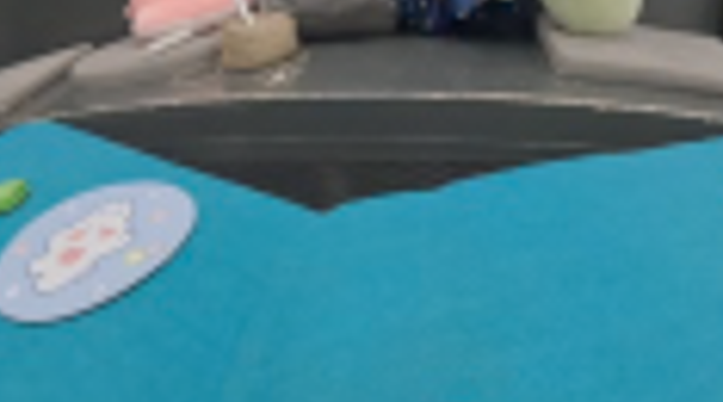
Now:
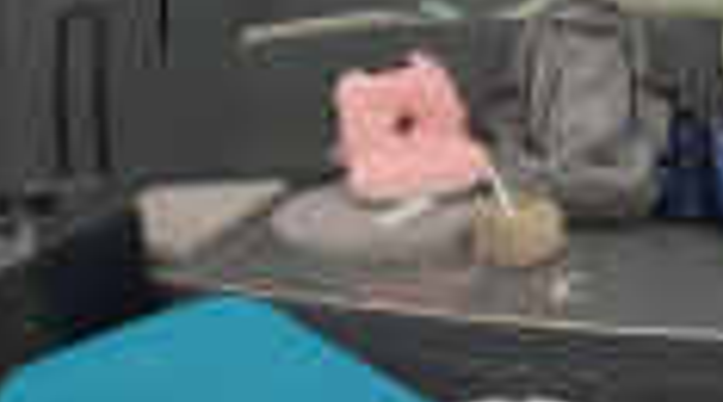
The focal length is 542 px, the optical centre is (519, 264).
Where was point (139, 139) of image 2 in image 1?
out of view
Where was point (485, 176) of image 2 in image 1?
[236, 2]
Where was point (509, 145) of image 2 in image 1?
out of view
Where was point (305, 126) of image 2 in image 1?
out of view
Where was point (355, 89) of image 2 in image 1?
out of view
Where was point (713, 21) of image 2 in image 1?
out of view
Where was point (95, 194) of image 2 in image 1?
out of view
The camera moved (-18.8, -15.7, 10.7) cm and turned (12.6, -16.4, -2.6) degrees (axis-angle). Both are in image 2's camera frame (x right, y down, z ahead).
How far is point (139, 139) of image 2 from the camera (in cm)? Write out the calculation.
In image 1: out of view, so can't triangulate
Depth by eye ≈ 118.6 cm
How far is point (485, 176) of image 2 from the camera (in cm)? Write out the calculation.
In image 1: (236, 2)
Lens distortion: too large to triangulate
Depth by eye ≈ 105.6 cm
